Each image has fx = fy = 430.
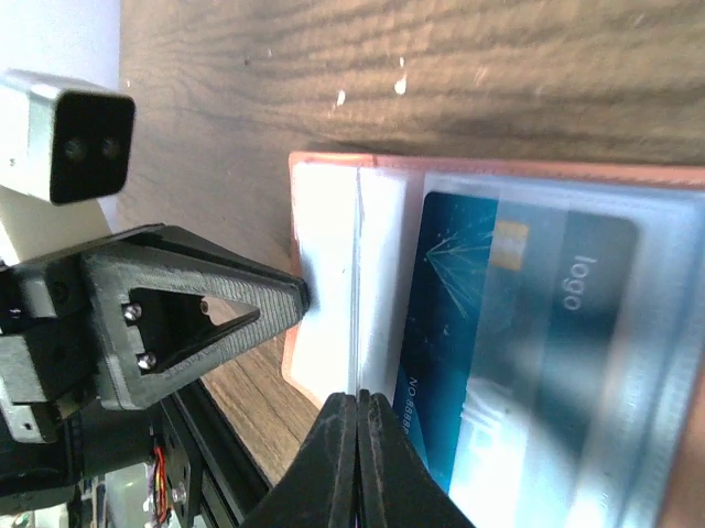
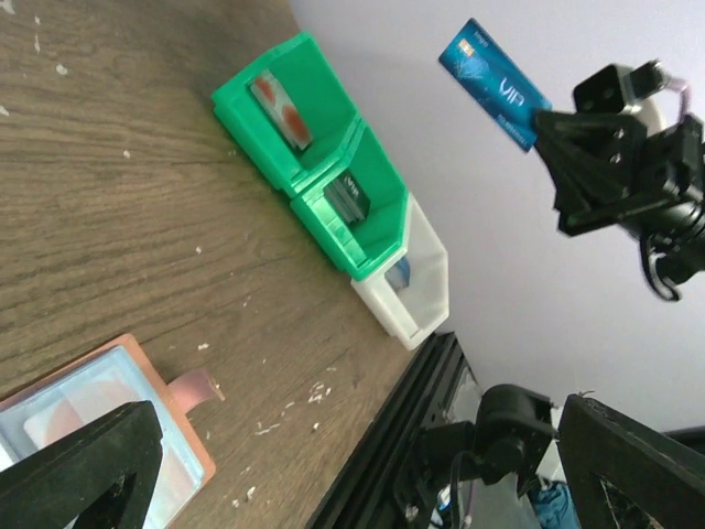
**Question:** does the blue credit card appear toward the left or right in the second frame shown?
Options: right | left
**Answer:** right

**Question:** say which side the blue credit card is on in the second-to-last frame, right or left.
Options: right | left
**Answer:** right

